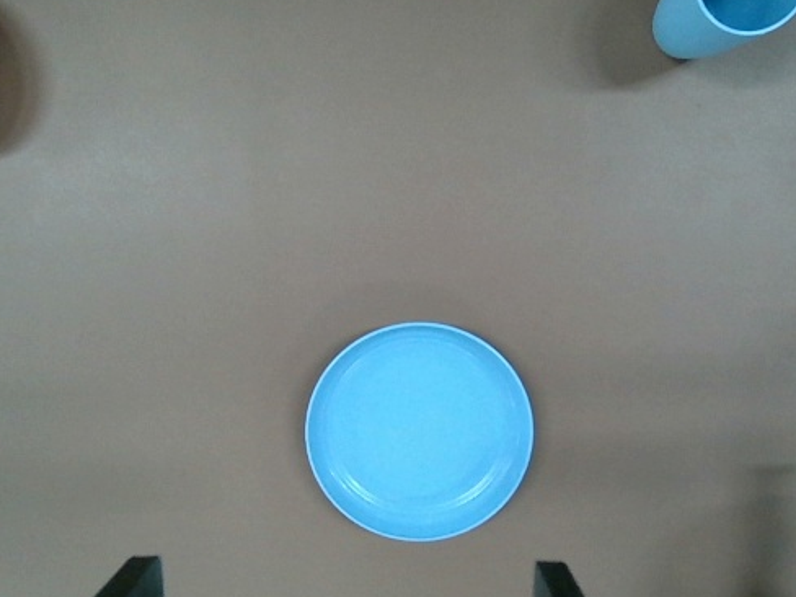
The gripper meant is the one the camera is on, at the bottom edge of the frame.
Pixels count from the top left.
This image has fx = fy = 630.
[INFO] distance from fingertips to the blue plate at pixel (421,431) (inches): 16
